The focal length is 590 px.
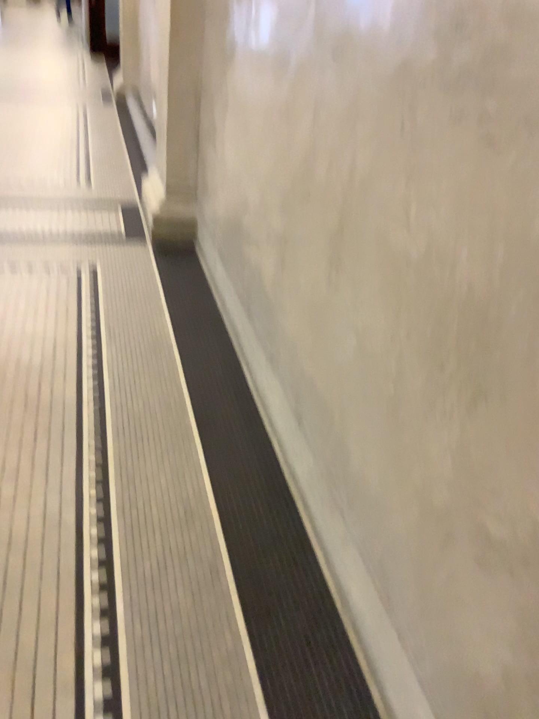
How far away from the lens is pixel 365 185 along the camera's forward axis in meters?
1.38

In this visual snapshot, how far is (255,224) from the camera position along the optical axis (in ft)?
7.54

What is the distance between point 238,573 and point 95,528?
0.45m

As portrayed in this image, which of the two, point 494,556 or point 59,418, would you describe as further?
point 59,418

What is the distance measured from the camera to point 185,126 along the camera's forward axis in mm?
3465

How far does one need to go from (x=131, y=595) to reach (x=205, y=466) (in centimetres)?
55

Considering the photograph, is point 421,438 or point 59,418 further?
point 59,418

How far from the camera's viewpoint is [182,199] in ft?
11.7

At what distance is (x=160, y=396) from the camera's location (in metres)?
2.37

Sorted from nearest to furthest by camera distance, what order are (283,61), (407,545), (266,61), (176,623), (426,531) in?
(426,531) < (407,545) < (176,623) < (283,61) < (266,61)

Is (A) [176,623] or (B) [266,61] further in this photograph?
(B) [266,61]

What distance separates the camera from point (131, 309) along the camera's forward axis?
296 cm

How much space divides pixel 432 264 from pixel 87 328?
6.55 ft

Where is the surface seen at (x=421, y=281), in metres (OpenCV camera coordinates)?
(0.29, -0.15, 1.16)

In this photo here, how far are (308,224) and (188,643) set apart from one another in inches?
46.6

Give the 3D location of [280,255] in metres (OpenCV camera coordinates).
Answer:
(0.03, -0.34, 2.01)

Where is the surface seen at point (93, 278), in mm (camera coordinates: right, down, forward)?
(-965, -430, 3223)

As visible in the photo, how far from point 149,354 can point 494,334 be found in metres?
1.89

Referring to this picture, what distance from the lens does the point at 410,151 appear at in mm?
1183

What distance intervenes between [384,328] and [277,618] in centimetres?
84

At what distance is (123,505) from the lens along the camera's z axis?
1859mm

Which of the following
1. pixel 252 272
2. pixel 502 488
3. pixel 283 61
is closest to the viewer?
pixel 502 488

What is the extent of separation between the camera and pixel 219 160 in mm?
2900
